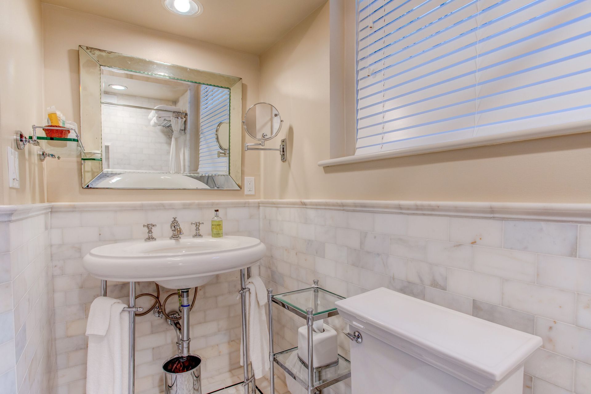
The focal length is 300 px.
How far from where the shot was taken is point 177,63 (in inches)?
71.7

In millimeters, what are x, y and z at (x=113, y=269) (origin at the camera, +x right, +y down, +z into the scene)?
(-684, 272, 1128)

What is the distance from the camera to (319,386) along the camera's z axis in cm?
113

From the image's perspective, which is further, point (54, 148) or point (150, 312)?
point (150, 312)

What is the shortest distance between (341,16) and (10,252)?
5.40 feet

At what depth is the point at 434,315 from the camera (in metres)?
0.87

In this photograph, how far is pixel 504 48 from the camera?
3.02 feet

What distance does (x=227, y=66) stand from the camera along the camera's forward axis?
200cm

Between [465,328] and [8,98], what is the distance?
58.3 inches

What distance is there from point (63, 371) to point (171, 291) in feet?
1.97

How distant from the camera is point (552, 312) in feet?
2.47

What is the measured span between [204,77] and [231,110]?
0.84ft

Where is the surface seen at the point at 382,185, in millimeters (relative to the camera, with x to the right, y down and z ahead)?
(354, -46, 1217)

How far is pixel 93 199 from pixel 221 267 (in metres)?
0.89

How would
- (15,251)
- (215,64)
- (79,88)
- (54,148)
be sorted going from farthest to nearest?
(215,64) > (79,88) > (54,148) > (15,251)

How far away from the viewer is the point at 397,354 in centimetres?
80

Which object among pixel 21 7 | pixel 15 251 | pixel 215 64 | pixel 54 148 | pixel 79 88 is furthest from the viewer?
pixel 215 64

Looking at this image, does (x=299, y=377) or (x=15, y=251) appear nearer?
(x=15, y=251)

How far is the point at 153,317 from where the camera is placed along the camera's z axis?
1.70 meters

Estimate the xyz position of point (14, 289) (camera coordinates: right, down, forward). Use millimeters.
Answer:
(-819, 268, 872)

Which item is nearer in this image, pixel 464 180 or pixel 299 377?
pixel 464 180

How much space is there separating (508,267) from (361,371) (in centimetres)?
52

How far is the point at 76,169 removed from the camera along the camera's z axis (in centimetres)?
156
